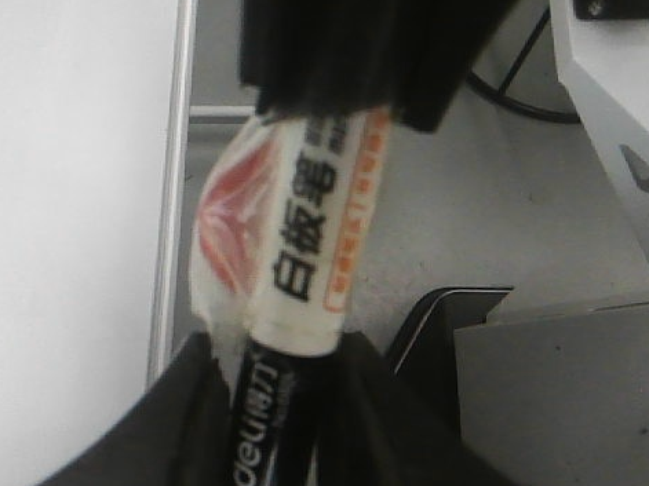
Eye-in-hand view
how far away is point [579, 46] from the camera in this shot
Tell me briefly. Answer: The camera is 398 millimeters from point [579, 46].
how far away is the white metal bracket seen at [637, 110] from the camera in this shot
Tell me briefly. Answer: The camera is 388 millimeters from the white metal bracket seen at [637, 110].
how far away is point [325, 397] from the camera in this shot
Tell me briefly. Answer: The camera is 115 millimeters from point [325, 397].
how far away is point [33, 428] from the camera in this shot
Tell me briefly. Answer: The camera is 322 millimeters from point [33, 428].
how far away is point [148, 156] from the camera in this shot
Tell me briefly. Answer: The camera is 418 millimeters from point [148, 156].
